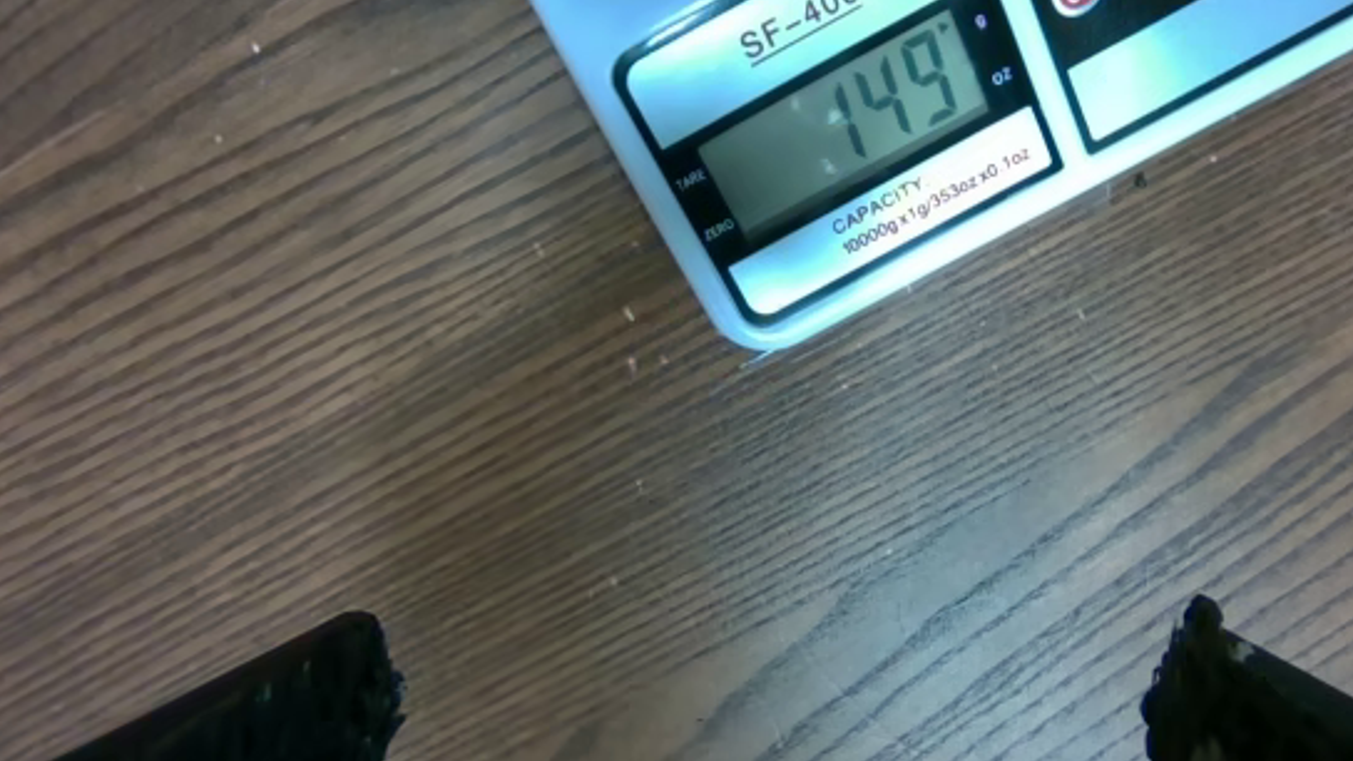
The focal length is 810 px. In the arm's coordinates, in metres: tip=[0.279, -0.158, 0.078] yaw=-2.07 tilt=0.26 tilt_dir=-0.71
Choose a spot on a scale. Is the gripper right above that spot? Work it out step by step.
Scale: at (869, 88)
Where the gripper would land: (765, 448)
Error right in the picture ≈ 0.019 m
Error up in the picture ≈ 0.074 m
Picture right, in the arm's axes = (cos(yaw), sin(yaw)) = (cos(-2.07), sin(-2.07)) = (-0.479, -0.878)
Picture up, in the arm's axes = (-sin(yaw), cos(yaw)) = (0.878, -0.479)
Move = error right × picture right + error up × picture up = 0.019 × (-0.479, -0.878) + 0.074 × (0.878, -0.479) = (0.056, -0.052) m
New position = tip + move = (0.279, -0.158) + (0.056, -0.052) = (0.335, -0.210) m
Length of the move = √(0.056² + (-0.052)²) = 0.076 m
Lined up (within 0.02 m)? 0.076 ≥ 0.02, so no
